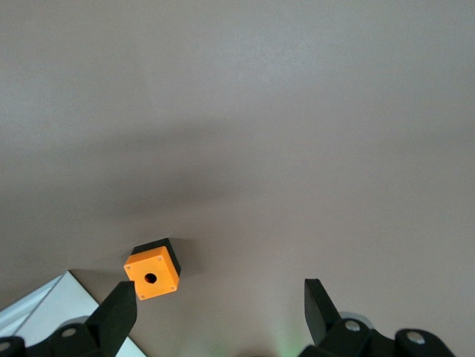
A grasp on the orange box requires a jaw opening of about 9.0 cm.
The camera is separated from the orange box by 49.7 cm.
